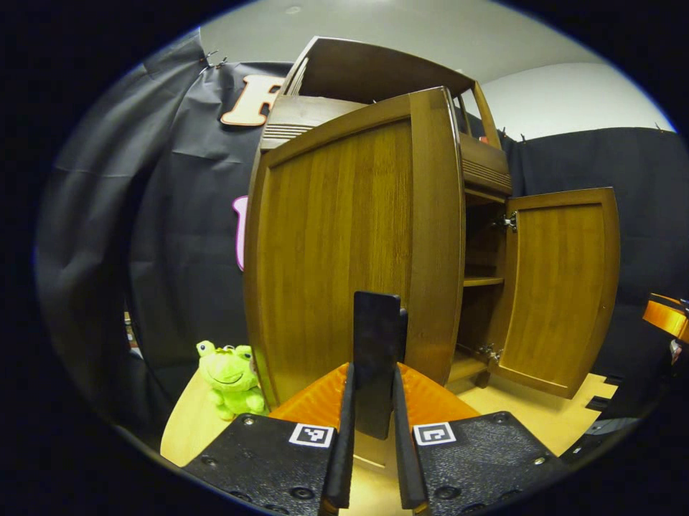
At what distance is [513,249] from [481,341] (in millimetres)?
288

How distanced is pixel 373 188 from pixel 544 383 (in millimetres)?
543

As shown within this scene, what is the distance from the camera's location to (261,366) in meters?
0.30

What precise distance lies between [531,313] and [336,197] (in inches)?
18.31

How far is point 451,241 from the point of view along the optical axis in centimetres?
12.2

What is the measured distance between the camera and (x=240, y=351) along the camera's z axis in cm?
40.6

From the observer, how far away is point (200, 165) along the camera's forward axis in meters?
0.56

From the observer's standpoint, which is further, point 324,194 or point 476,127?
point 476,127

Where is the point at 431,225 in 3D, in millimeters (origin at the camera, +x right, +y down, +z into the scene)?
(53, -23, 131)

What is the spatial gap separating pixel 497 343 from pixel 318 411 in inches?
21.15

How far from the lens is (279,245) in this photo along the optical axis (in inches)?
9.58

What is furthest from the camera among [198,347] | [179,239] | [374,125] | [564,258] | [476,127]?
[476,127]

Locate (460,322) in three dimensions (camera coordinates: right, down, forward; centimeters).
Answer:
(33.5, 21.8, 58.4)

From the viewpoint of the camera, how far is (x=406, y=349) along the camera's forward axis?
13.4 cm

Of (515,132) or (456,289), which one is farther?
(515,132)

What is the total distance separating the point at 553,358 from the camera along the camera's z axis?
0.880 feet

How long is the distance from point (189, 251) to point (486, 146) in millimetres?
845

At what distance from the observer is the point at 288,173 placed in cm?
23.5

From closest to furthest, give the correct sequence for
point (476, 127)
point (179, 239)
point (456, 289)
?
point (456, 289), point (179, 239), point (476, 127)

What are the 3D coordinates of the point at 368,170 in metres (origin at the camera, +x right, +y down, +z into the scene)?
(0.017, -0.077, 0.164)

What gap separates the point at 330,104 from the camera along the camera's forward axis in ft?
1.02

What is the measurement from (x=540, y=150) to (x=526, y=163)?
6.02 inches
